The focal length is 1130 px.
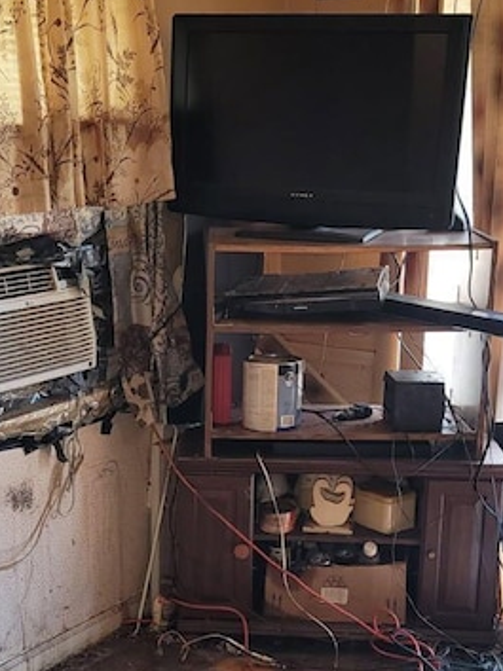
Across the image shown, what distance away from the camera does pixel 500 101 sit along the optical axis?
3.43 meters

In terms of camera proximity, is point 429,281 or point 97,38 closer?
point 97,38

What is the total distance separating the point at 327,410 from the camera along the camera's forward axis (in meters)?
3.54

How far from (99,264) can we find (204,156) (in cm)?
44

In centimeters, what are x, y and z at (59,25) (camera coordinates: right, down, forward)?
(-49, -79, 291)

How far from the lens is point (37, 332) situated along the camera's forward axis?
299 centimetres

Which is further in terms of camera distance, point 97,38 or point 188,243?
point 188,243

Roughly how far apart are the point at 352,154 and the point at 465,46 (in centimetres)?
41

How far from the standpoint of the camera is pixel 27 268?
9.72 feet

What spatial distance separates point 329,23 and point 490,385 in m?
1.17

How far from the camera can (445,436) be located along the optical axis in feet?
10.9

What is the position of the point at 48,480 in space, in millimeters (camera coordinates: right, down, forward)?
(-583, 417, 3187)

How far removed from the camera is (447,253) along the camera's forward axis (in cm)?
367

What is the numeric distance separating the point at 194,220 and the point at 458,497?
1.18 meters

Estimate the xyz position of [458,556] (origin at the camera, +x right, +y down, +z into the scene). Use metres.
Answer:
(0.61, 0.65, 3.36)

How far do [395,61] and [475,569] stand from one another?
1471mm

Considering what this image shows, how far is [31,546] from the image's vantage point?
3.16 metres

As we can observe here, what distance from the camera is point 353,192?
327 centimetres

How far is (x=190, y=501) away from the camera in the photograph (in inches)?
135

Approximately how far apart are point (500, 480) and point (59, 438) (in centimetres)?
126
